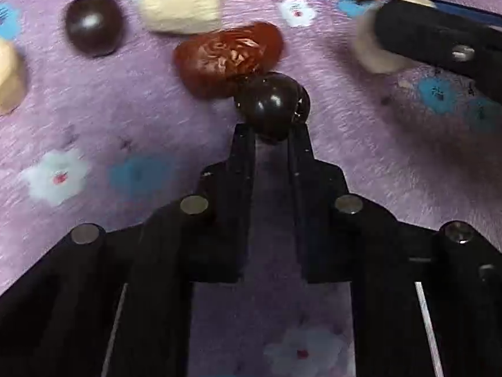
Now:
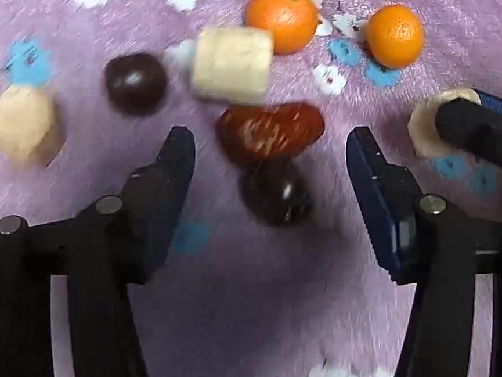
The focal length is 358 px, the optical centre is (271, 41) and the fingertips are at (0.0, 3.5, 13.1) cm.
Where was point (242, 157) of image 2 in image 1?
[198, 84]
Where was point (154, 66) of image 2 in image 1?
[110, 6]
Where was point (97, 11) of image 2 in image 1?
out of view
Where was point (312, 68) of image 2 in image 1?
[278, 2]
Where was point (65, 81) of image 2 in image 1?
[32, 34]
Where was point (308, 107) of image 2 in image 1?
[262, 27]
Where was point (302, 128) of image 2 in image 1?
[255, 45]
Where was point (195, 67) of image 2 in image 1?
[145, 0]
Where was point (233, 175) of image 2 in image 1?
[192, 106]
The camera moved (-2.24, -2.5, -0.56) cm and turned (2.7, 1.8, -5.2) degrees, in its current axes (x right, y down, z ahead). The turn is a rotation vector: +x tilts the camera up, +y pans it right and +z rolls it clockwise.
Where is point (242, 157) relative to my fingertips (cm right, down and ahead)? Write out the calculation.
In image 1: (198, 84)
Lens distortion: small
With the camera's turn undone = (198, 84) rotated by (-2.7, -1.8, 5.2) degrees = (181, 94)
Shift in y = 94 - 157 = -63 px
Pixels from centre = 94 - 41 = 53 px
Depth = (focal length · move down - pixels from centre · move ahead) / shift = (358 · (-2.5) - 53 · (-0.56)) / (-63) = (-895 - (-29.68)) / (-63) = -865.32 / (-63) = 13.7 cm
Right of the camera ≈ -1.1 cm
Down from the camera ≈ 4.6 cm
From the fingertips = (right, down, depth) - fingertips = (-1.1, 4.6, 13.7) - (0.0, 3.5, 13.1) = (-1.1, 1.1, 0.6) cm
Is that point where the fingertips would close? maybe
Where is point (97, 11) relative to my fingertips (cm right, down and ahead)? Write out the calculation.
In image 1: out of view, so can't triangulate
Depth by eye ≈ 16.8 cm
Right of the camera ≈ -9.0 cm
Down from the camera ≈ -1.5 cm
From the fingertips = (right, down, depth) - fingertips = (-9.0, -1.5, 16.8) - (0.0, 3.5, 13.1) = (-9.0, -5.0, 3.7) cm
Is that point where the fingertips would close? no
